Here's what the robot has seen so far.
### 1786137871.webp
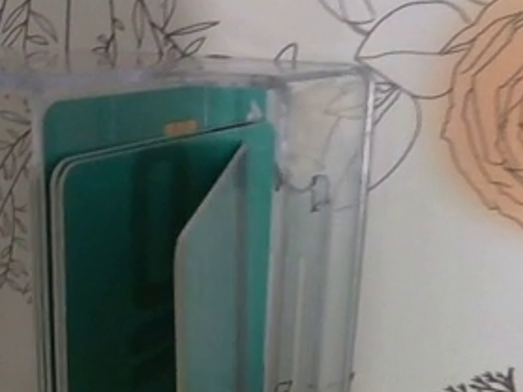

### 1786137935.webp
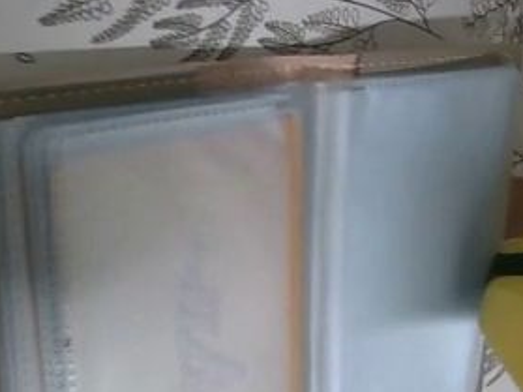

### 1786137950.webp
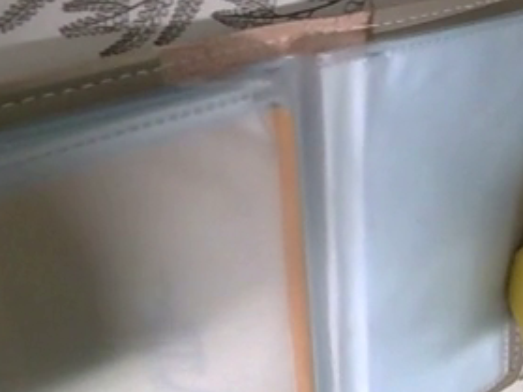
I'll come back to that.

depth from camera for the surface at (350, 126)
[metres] 0.137 m
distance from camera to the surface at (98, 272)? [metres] 0.108 m
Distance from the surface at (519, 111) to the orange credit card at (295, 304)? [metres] 0.071 m
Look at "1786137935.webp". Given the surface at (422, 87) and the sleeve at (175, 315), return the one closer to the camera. The sleeve at (175, 315)
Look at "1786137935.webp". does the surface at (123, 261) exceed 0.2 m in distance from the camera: No
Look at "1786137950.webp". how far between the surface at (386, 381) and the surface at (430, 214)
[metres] 0.038 m
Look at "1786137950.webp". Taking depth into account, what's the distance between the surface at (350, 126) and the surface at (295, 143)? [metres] 0.012 m
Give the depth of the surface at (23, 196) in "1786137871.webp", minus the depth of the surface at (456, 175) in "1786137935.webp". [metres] -0.032 m
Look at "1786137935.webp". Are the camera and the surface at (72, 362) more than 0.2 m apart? No
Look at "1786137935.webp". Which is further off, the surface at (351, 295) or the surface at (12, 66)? The surface at (351, 295)
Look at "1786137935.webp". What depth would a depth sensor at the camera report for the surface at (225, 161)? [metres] 0.135 m
